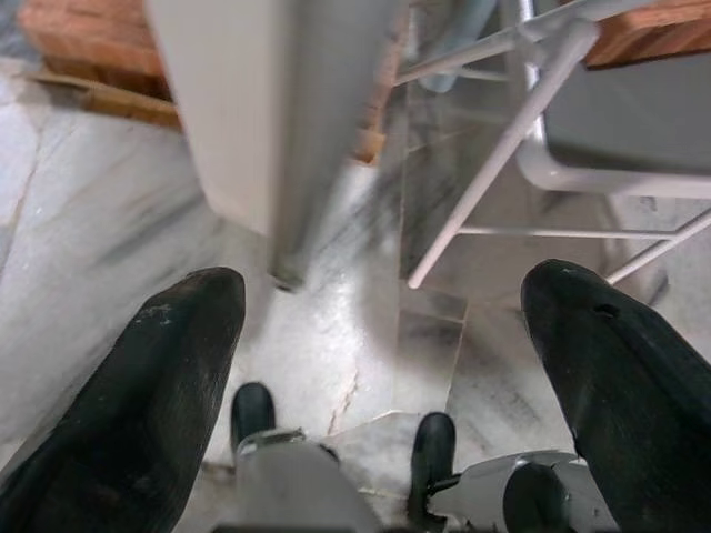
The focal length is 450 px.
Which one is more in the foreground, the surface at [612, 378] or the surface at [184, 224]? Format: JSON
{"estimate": "surface at [612, 378]"}
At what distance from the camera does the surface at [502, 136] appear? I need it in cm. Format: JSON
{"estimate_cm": 46.5}
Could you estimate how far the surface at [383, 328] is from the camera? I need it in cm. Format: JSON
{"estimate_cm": 75.0}
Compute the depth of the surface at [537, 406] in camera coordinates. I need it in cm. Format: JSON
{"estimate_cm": 76.2}
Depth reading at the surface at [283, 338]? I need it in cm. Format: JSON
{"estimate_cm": 72.1}
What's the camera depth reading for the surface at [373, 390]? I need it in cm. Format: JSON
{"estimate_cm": 72.4}
